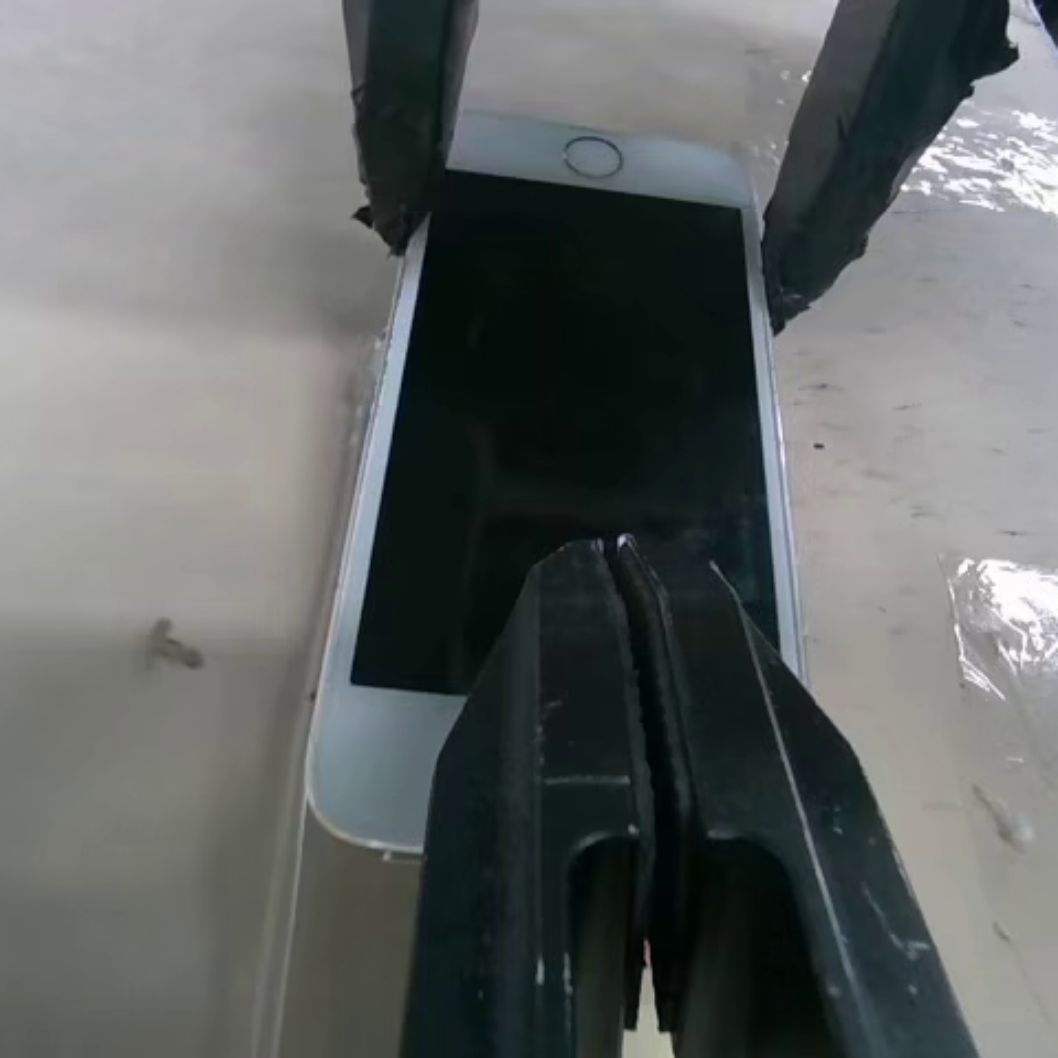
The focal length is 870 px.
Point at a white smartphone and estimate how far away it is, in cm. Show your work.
Location: (574, 391)
Endpoints: (361, 470), (790, 534)
Size in the image = √((790 - 361)² + (534 - 470)²) = 434 px
Actual size ≈ 5.6 cm
Distance from the camera = focal length × actual size / size in the image = 870 × 5.6 / 434 = 11.2 cm
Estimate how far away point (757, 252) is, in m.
0.136
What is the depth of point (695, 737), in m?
0.063
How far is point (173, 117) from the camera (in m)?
0.166
